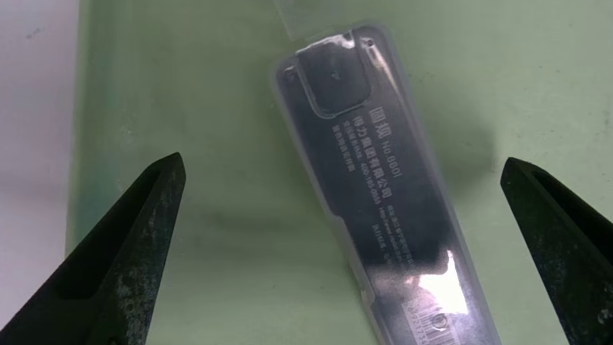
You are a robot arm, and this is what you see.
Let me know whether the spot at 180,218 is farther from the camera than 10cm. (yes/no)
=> yes
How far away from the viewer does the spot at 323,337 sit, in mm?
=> 148mm
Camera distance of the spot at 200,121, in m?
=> 0.132m
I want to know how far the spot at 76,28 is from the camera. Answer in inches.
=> 5.1in
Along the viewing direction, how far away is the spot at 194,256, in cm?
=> 14.1cm
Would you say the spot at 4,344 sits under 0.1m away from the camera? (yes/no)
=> yes
